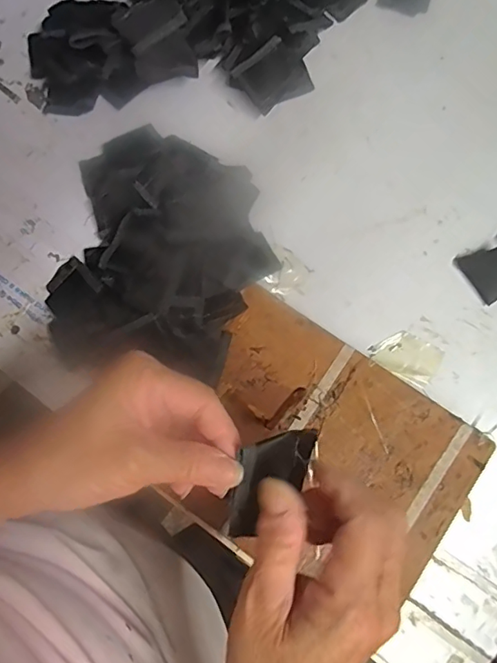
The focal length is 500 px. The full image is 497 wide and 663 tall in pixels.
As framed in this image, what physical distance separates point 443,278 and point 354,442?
161 millimetres

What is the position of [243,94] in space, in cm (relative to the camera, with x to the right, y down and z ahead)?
(-0.5, -22.1, 46.8)

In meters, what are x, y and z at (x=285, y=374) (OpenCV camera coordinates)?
(0.030, 0.035, 0.409)

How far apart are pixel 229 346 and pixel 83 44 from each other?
0.286 meters

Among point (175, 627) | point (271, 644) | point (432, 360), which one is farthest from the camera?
point (432, 360)

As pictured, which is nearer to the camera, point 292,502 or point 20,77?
point 292,502

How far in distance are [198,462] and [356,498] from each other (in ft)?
0.240

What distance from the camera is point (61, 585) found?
0.289 metres

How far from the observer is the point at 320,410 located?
1.322ft

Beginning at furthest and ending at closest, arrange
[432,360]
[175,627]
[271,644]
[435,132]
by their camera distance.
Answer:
[435,132] → [432,360] → [175,627] → [271,644]

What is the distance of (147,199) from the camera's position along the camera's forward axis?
422 mm

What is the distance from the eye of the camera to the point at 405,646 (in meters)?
0.384

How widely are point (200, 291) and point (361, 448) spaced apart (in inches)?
6.93

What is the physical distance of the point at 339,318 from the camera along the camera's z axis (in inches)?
16.81

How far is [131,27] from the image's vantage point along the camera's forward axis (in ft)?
1.384

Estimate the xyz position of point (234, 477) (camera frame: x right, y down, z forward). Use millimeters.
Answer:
(-6, 69, 237)

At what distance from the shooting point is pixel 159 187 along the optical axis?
0.425m

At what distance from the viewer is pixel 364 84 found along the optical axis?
46.9 centimetres

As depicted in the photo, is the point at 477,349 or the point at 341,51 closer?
the point at 477,349

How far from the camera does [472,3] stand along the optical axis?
49.6 cm

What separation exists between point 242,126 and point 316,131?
68 millimetres

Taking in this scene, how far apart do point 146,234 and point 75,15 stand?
23.5cm

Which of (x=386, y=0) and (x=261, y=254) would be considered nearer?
(x=261, y=254)
